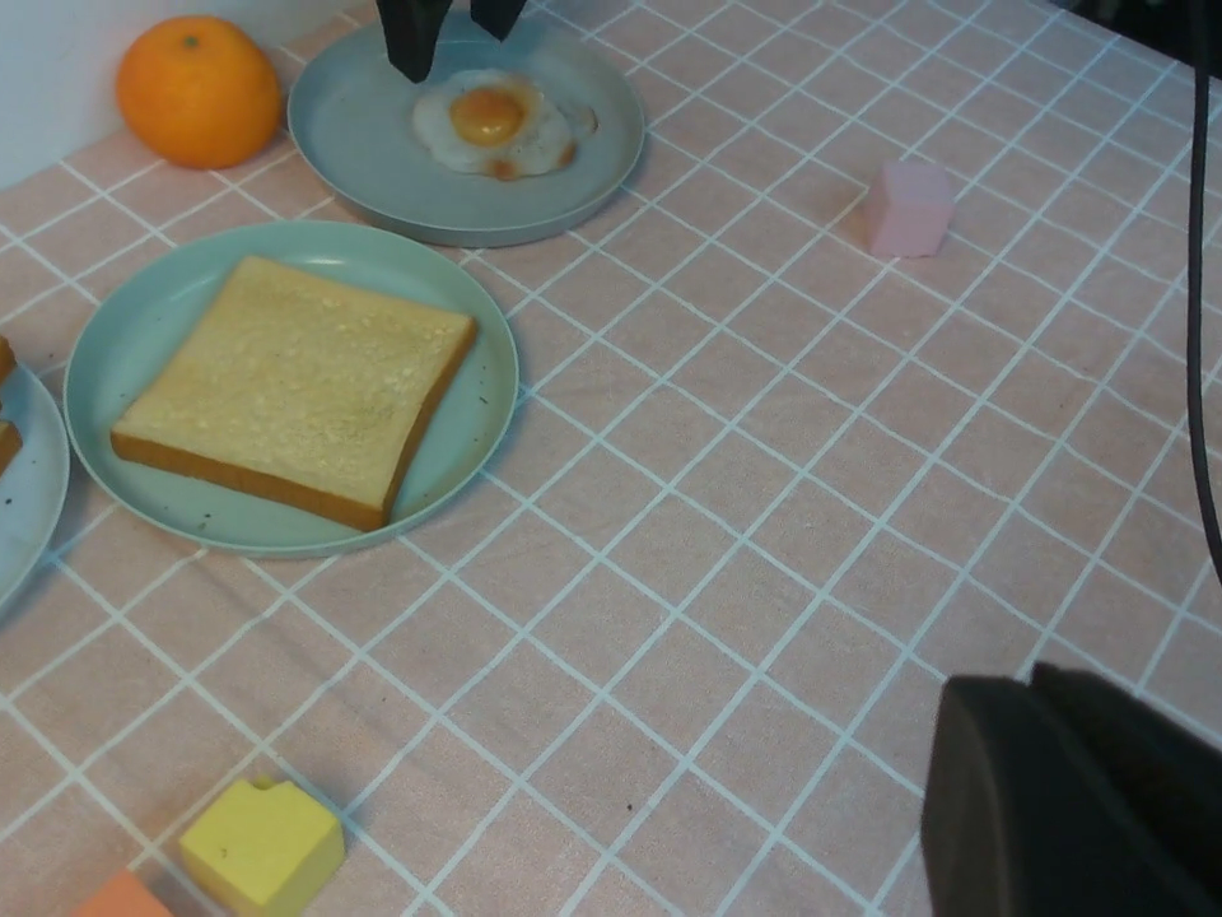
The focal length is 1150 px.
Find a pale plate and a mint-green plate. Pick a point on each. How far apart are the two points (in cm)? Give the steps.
Pale plate: at (451, 208), depth ≈ 59.0 cm
Mint-green plate: at (140, 326), depth ≈ 52.0 cm
Gap in the image plane ≈ 14.9 cm
Depth gap = 59.0 - 52.0 = 7.0 cm
Total distance = √(gap in the image plane² + depth gap²) = √(14.9² + 7.0²) = 16.5 cm
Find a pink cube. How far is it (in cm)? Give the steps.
Position in the image: (909, 195)
Edges: (908, 163), (908, 256)
Apparent size = 256 - 163 = 93 px
True size ≈ 4.7 cm
Depth = focal length · true size / apparent size = 1150 · 4.7 / 93 = 58.1 cm
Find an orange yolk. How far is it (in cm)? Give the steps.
Position in the image: (485, 112)
Edges: (456, 132), (519, 100)
Apparent size = √((519 - 456)² + (132 - 100)²) = 71 px
True size ≈ 4.0 cm
Depth = focal length · true size / apparent size = 1150 · 4.0 / 71 = 64.8 cm
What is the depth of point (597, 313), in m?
0.559
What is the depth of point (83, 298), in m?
0.537
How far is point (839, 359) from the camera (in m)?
0.554
